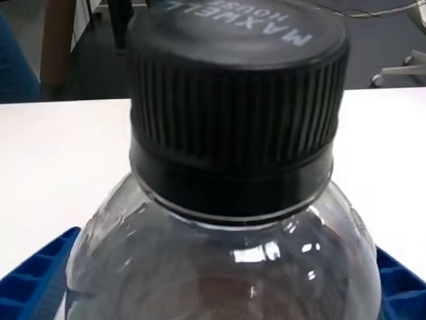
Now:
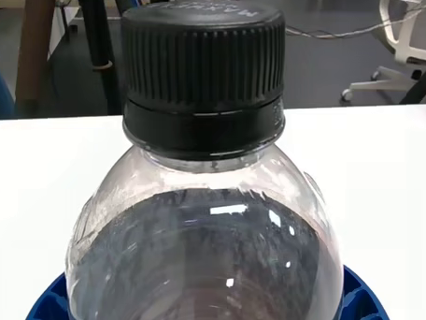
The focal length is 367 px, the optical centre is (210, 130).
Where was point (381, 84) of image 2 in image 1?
[414, 69]
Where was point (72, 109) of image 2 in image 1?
[97, 96]
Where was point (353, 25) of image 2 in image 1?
[384, 8]
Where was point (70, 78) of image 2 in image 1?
[95, 65]
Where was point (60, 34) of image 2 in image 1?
[85, 22]
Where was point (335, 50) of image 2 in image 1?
[365, 35]
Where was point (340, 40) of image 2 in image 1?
[370, 24]
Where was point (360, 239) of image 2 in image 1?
[409, 231]
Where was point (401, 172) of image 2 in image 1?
out of view
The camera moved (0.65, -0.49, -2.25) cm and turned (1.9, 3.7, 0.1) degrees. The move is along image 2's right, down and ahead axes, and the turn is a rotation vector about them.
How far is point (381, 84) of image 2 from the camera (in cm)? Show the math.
In image 1: (414, 69)
Lens distortion: small
Without the rotation = (414, 69) rotated by (-1.9, -3.7, -0.1) degrees = (383, 83)
Shift in x = 383 - 381 = 2 px, too small to triangulate
Depth by eye ≈ 217.3 cm
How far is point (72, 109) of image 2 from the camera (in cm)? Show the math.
In image 1: (97, 96)
Lens distortion: small
Without the rotation = (97, 96) rotated by (-1.9, -3.7, -0.1) degrees = (71, 108)
Shift in x = 71 - 72 = -1 px, too small to triangulate
Depth by eye ≈ 213.8 cm
